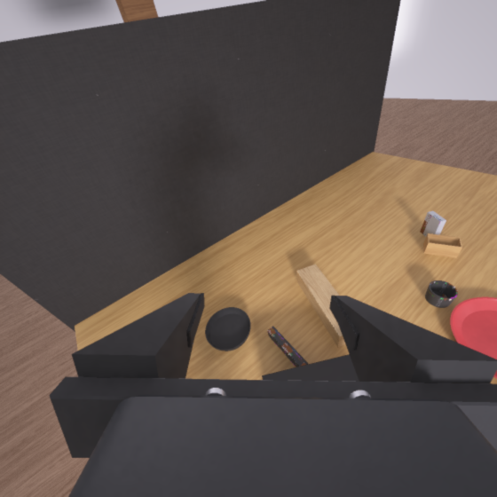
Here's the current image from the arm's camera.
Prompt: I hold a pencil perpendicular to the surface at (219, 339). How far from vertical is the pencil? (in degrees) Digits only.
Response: 0

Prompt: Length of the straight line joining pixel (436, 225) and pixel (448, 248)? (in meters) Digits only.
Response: 0.069

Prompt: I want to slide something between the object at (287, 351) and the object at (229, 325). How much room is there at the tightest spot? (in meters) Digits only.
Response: 0.039

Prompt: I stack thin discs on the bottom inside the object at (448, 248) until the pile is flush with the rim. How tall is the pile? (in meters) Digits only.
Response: 0.035

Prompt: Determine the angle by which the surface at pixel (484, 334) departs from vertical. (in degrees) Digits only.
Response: 90

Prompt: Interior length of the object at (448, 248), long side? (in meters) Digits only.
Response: 0.065

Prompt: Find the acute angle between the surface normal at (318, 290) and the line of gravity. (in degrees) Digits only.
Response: 0

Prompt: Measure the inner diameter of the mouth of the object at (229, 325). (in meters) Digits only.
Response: 0.105

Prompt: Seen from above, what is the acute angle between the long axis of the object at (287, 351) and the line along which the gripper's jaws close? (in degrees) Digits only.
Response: 54

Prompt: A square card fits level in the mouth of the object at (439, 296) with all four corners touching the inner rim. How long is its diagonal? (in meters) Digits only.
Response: 0.046

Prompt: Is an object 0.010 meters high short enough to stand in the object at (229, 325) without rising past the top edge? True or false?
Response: True.

